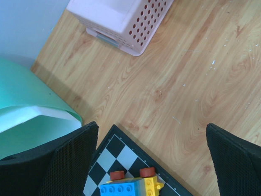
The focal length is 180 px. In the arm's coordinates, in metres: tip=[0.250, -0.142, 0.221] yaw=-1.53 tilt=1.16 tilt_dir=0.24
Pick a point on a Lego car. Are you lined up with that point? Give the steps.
Lego car: at (132, 187)
Spot straight below the gripper: (198, 138)
Error right in the image: about -0.085 m
Error up in the image: about -0.076 m
Image right, in the arm's axes = (cos(yaw), sin(yaw)) = (cos(-1.53), sin(-1.53)) = (0.041, -0.999)
Image up, in the arm's axes = (-sin(yaw), cos(yaw)) = (0.999, 0.041)
Move = error right * image right + error up * image up = -0.085 * (0.041, -0.999) + (-0.076) * (0.999, 0.041) = (-0.079, 0.082) m
Goal = tip + move = (0.250, -0.142) + (-0.079, 0.082) = (0.171, -0.060) m
Distance to move = sqrt((-0.079)^2 + 0.082^2) = 0.114 m
Lined up (within 0.02 m)? 0.114 >= 0.02, so no
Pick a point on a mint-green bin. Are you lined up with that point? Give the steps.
Mint-green bin: at (9, 96)
Spot straight below the gripper: (198, 138)
Error right in the image: about -0.290 m
Error up in the image: about 0.063 m
Image right, in the arm's axes = (cos(yaw), sin(yaw)) = (cos(-1.53), sin(-1.53)) = (0.041, -0.999)
Image up, in the arm's axes = (-sin(yaw), cos(yaw)) = (0.999, 0.041)
Move = error right * image right + error up * image up = -0.290 * (0.041, -0.999) + 0.063 * (0.999, 0.041) = (0.051, 0.292) m
Goal = tip + move = (0.250, -0.142) + (0.051, 0.292) = (0.301, 0.150) m
Distance to move = sqrt(0.051^2 + 0.292^2) = 0.296 m
Lined up (within 0.02 m)? 0.296 >= 0.02, so no
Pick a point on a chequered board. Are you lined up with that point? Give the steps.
Chequered board: at (114, 157)
Spot straight below the gripper: (198, 138)
Error right in the image: about -0.168 m
Error up in the image: about -0.039 m
Image right, in the arm's axes = (cos(yaw), sin(yaw)) = (cos(-1.53), sin(-1.53)) = (0.041, -0.999)
Image up, in the arm's axes = (-sin(yaw), cos(yaw)) = (0.999, 0.041)
Move = error right * image right + error up * image up = -0.168 * (0.041, -0.999) + (-0.039) * (0.999, 0.041) = (-0.046, 0.166) m
Goal = tip + move = (0.250, -0.142) + (-0.046, 0.166) = (0.204, 0.024) m
Distance to move = sqrt((-0.046)^2 + 0.166^2) = 0.172 m
Lined up (within 0.02 m)? 0.172 >= 0.02, so no
